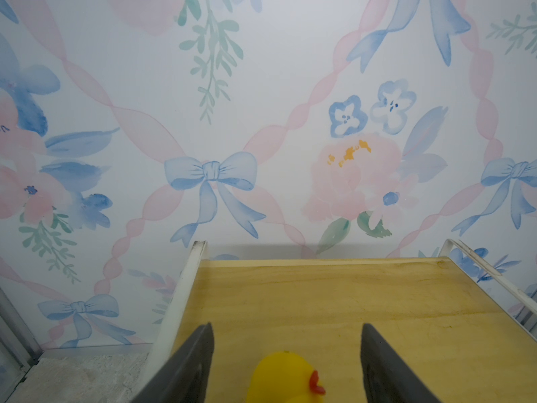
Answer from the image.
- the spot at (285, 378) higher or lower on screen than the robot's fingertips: lower
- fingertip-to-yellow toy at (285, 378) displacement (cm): left: 0, down: 3, back: 0
